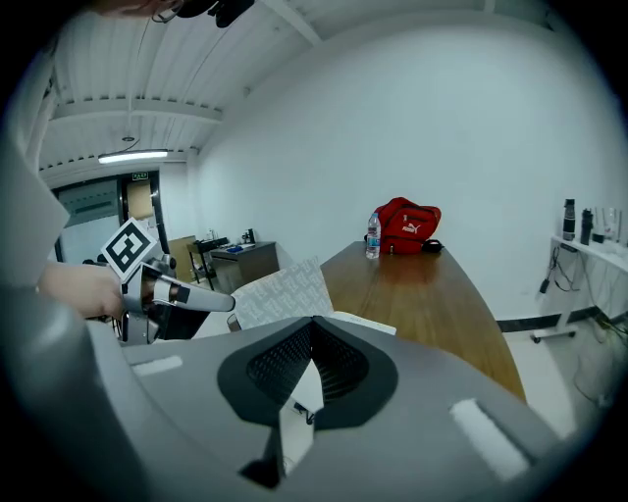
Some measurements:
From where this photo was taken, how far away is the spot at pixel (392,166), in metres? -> 0.817 metres
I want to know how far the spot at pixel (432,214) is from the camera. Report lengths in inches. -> 25.3 inches
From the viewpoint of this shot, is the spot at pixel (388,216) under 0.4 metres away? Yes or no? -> no
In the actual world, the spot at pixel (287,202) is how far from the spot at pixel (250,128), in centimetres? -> 107.3 centimetres
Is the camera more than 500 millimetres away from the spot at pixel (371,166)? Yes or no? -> yes
